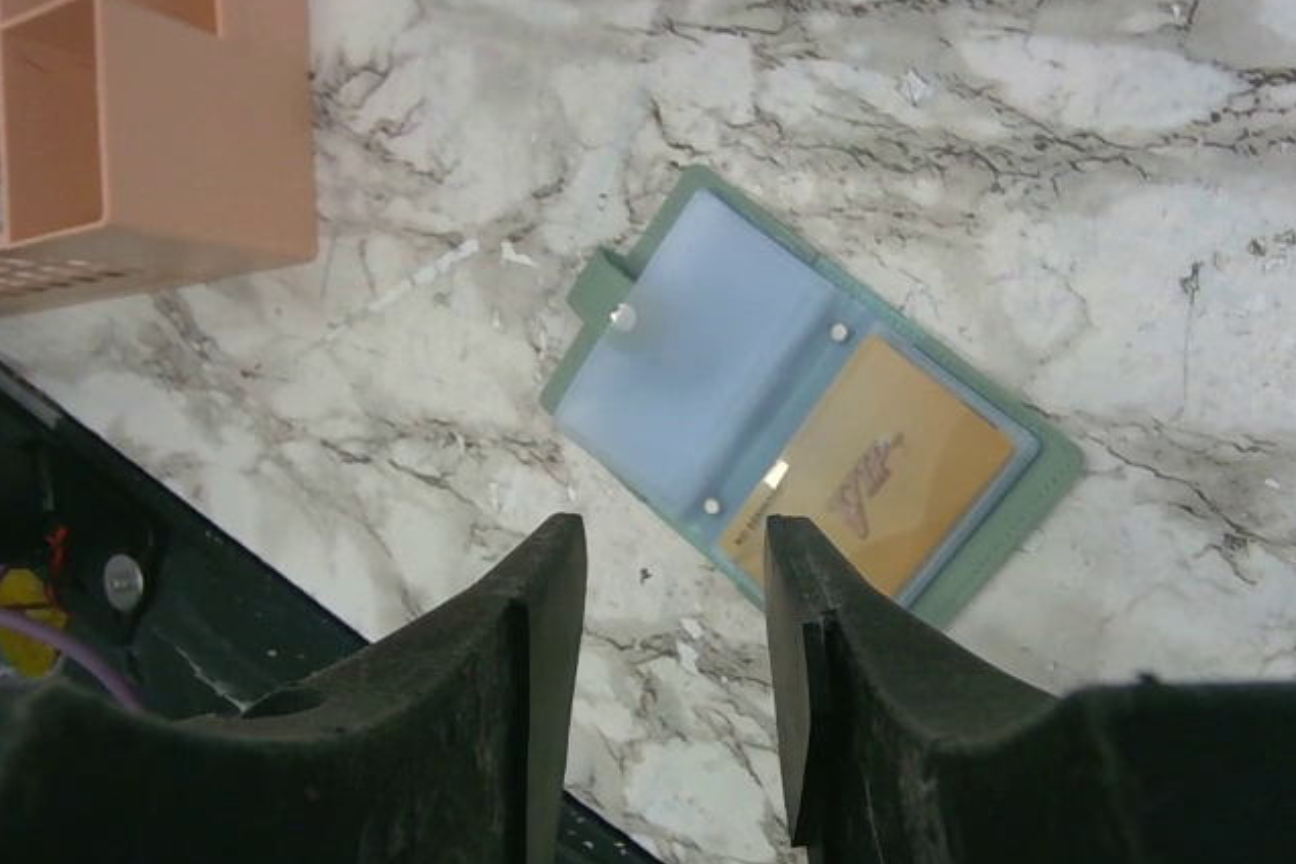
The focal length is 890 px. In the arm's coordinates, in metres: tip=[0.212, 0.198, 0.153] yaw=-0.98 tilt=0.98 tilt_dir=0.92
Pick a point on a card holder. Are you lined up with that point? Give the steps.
Card holder: at (757, 394)
Going straight down, the gripper lands at: (881, 490)
Offset right in the image ≈ -0.040 m
Offset up in the image ≈ 0.030 m
Image right, in the arm's axes = (cos(yaw), sin(yaw)) = (cos(-0.98), sin(-0.98)) = (0.557, -0.830)
Image up, in the arm's axes = (-sin(yaw), cos(yaw)) = (0.830, 0.557)
Move = offset right * image right + offset up * image up = -0.040 * (0.557, -0.830) + 0.030 * (0.830, 0.557) = (0.003, 0.050) m
New position = tip + move = (0.212, 0.198) + (0.003, 0.050) = (0.215, 0.248) m
Distance to move = sqrt(0.003^2 + 0.050^2) = 0.050 m
Lined up (within 0.02 m)? 0.050 >= 0.02, so no
